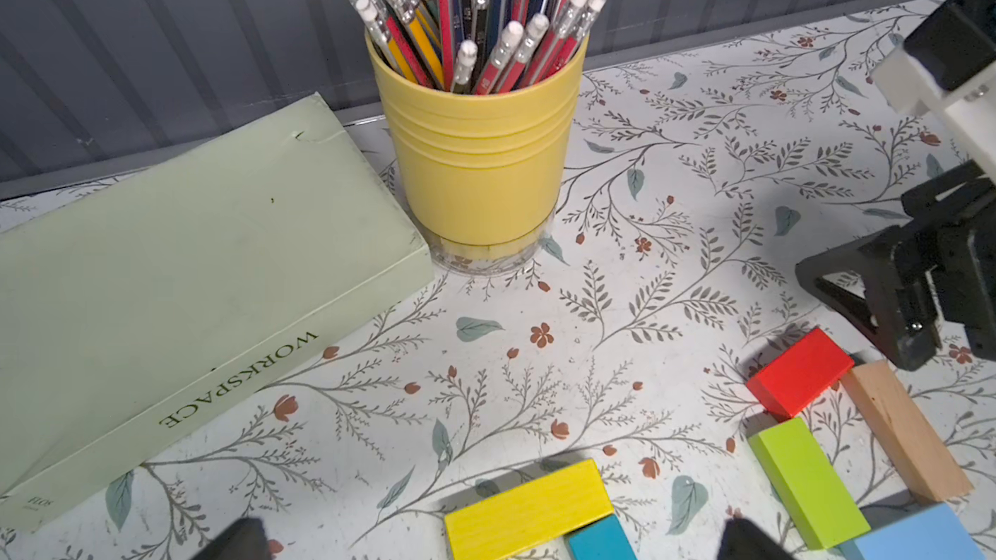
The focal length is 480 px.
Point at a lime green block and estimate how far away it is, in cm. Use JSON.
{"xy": [813, 494], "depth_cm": 26.1}
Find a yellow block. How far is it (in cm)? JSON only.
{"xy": [559, 503], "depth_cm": 26.1}
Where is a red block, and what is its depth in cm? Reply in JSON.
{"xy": [813, 365], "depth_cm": 29.8}
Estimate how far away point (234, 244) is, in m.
0.318
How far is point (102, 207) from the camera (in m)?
0.331
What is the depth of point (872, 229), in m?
0.369
